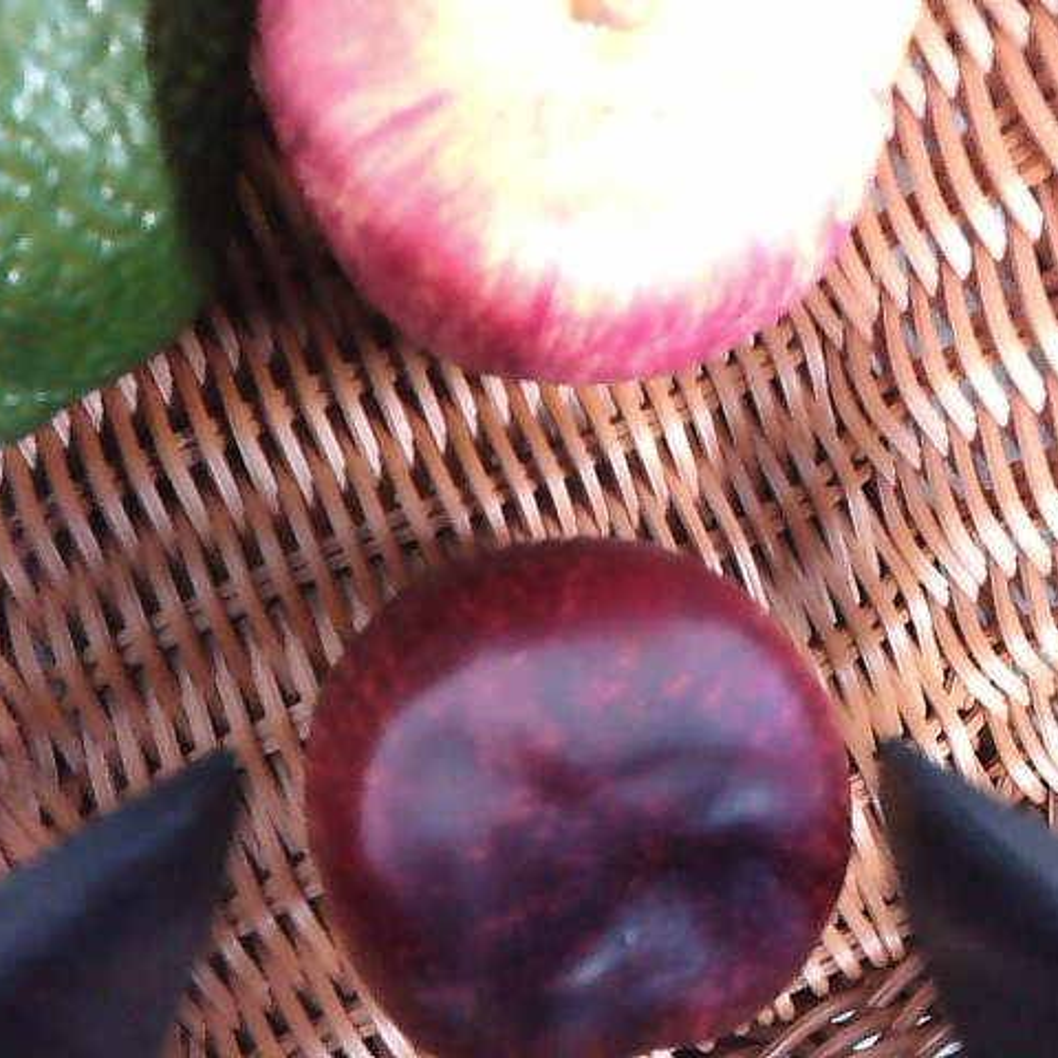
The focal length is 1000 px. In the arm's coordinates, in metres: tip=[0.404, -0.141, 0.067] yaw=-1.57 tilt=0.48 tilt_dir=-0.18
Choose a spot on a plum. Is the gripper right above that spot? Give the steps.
Plum: pixel (578, 796)
Where the gripper would land: (569, 770)
Gap right in the image: about -0.002 m
Gap up in the image: about 0.001 m
Image right, in the arm's axes = (cos(yaw), sin(yaw)) = (cos(-1.57), sin(-1.57)) = (0.001, -1.000)
Image up, in the arm's axes = (-sin(yaw), cos(yaw)) = (1.000, 0.001)
Move = gap right * image right + gap up * image up = -0.002 * (0.001, -1.000) + 0.001 * (1.000, 0.001) = (0.001, 0.002) m
New position = tip + move = (0.404, -0.141) + (0.001, 0.002) = (0.405, -0.139) m
Length of the move = sqrt(0.001^2 + 0.002^2) = 0.002 m
Lined up (within 0.02 m)? 0.002 < 0.02, so yes
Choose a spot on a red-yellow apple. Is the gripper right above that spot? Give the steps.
Red-yellow apple: pixel (587, 166)
Where the gripper would land: (569, 770)
Gap right in the image: about -0.002 m
Gap up in the image: about 0.059 m
Image right, in the arm's axes = (cos(yaw), sin(yaw)) = (cos(-1.57), sin(-1.57)) = (0.001, -1.000)
Image up, in the arm's axes = (-sin(yaw), cos(yaw)) = (1.000, 0.001)
Move = gap right * image right + gap up * image up = -0.002 * (0.001, -1.000) + 0.059 * (1.000, 0.001) = (0.059, 0.002) m
New position = tip + move = (0.404, -0.141) + (0.059, 0.002) = (0.463, -0.139) m
Length of the move = sqrt(0.059^2 + 0.002^2) = 0.059 m
Lined up (within 0.02 m)? 0.059 >= 0.02, so no
